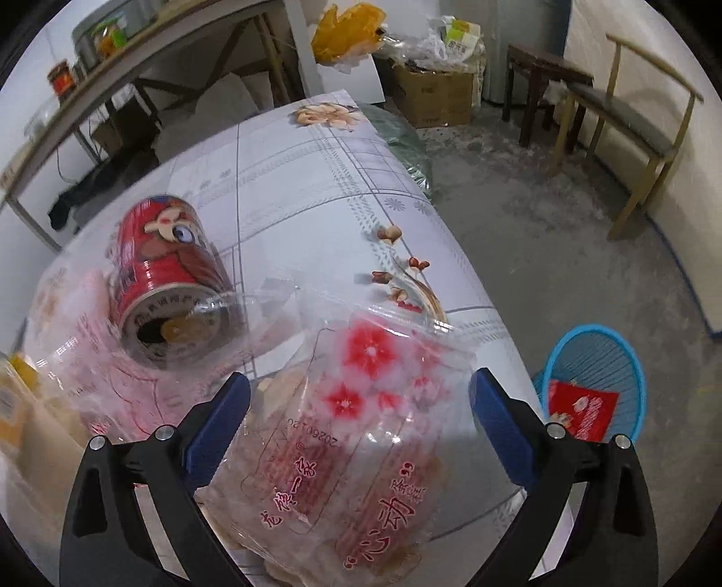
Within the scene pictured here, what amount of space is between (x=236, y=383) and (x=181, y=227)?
0.09 meters

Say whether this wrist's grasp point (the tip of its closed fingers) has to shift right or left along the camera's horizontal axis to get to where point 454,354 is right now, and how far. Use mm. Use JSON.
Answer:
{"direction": "right", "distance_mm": 43}

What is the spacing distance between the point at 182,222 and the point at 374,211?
0.12 meters

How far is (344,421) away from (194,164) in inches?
13.03

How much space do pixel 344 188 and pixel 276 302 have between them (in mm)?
95

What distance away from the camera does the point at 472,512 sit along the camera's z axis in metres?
0.09

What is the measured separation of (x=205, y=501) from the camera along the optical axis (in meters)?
0.10

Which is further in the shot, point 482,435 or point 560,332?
point 560,332

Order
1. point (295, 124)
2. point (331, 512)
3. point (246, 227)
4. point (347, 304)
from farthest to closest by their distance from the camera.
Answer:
point (295, 124), point (246, 227), point (347, 304), point (331, 512)

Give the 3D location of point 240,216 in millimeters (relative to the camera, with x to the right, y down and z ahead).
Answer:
(-90, -63, 193)

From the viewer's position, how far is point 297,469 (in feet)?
0.34

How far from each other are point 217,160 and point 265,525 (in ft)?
1.07

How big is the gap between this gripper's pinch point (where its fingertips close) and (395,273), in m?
0.06

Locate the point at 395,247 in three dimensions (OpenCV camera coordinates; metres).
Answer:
(0.022, -0.029, 0.155)

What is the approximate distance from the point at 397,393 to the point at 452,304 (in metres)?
0.06

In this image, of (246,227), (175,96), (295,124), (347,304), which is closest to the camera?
(347,304)

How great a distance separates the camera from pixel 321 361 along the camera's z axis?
0.410 feet

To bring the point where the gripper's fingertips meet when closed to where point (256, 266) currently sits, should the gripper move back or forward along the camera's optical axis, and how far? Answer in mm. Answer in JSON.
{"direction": "forward", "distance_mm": 35}

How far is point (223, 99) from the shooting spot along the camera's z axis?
0.79 m

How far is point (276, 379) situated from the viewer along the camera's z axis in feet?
0.41

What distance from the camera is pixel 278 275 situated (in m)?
0.16

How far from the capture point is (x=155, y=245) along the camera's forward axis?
10.3 centimetres

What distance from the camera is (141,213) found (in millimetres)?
116

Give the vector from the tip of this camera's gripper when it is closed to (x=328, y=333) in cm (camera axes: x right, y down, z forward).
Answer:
(-1.5, -2.1, 0.1)

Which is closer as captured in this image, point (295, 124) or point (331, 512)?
point (331, 512)

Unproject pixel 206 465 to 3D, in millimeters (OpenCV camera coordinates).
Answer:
(-46, 51, 64)

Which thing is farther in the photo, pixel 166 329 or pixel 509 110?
pixel 509 110
